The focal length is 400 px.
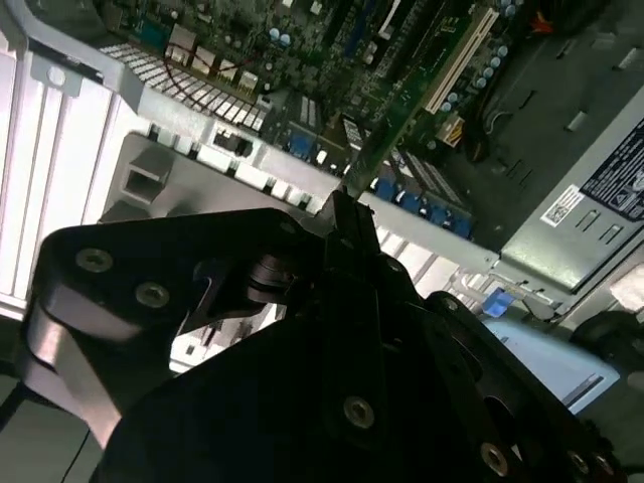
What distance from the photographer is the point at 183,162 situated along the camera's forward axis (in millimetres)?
384

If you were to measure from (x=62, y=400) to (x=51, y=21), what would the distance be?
0.697 feet

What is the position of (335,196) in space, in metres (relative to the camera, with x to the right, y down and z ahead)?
(0.006, -0.017, 0.160)

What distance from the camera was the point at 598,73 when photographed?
23.3 centimetres

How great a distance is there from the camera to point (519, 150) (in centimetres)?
27.3

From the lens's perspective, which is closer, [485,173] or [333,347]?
[333,347]

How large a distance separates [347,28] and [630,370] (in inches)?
19.29

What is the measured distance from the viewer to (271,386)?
0.07 metres

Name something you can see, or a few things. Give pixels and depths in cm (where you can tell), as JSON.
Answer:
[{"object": "ram", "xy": [390, 126]}, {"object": "motherboard", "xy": [302, 40], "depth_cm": 31.9}]

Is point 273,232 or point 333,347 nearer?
point 333,347

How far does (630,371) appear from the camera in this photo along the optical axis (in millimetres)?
459

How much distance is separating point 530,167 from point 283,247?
210 millimetres

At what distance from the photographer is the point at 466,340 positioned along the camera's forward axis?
11.2 centimetres

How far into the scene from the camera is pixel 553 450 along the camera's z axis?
83mm

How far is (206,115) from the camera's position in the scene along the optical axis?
20.1cm

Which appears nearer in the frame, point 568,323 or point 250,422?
point 250,422

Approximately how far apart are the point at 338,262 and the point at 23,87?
1.275 ft

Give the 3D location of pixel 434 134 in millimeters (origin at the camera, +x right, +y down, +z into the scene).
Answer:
(102, -94, 359)
